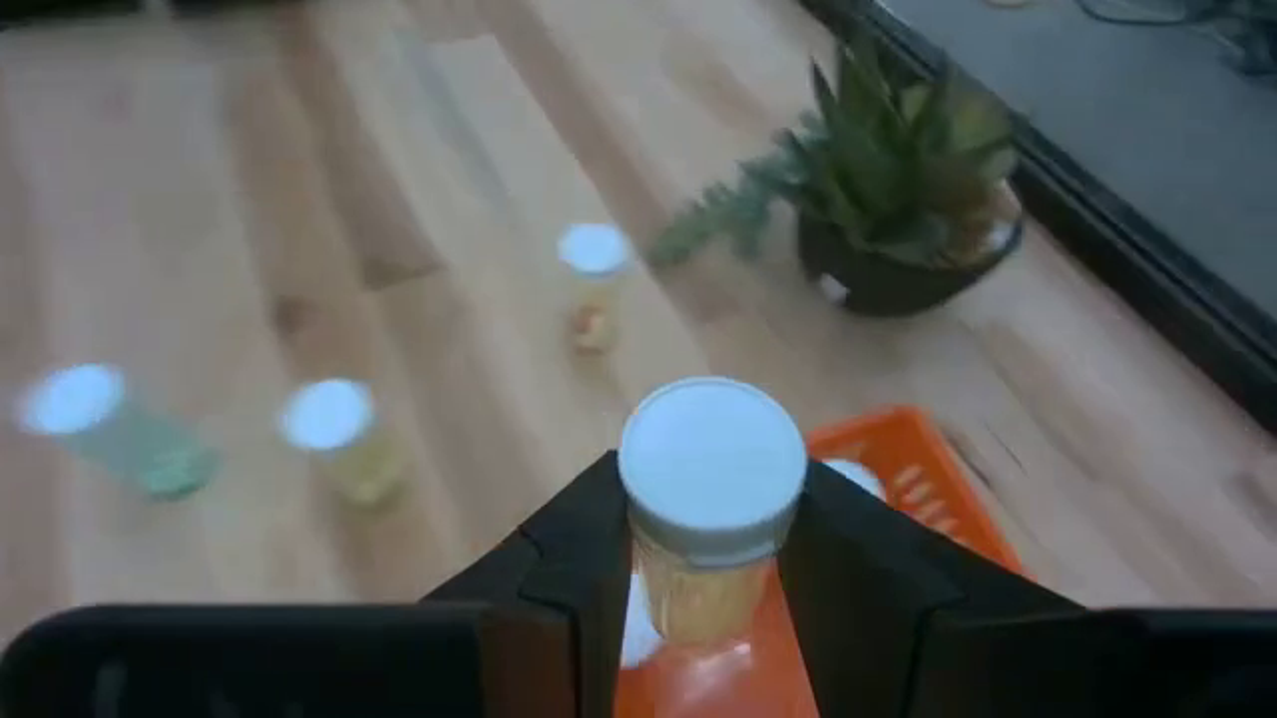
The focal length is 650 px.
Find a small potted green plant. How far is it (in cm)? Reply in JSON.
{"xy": [888, 170], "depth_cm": 24.6}
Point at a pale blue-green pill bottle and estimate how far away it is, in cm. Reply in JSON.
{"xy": [76, 409], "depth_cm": 20.1}
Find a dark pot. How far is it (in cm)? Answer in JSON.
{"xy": [892, 288], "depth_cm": 28.5}
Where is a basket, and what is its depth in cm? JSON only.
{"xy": [888, 439], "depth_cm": 23.5}
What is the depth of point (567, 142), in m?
0.377
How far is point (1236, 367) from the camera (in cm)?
31.1
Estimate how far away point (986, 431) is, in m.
0.295
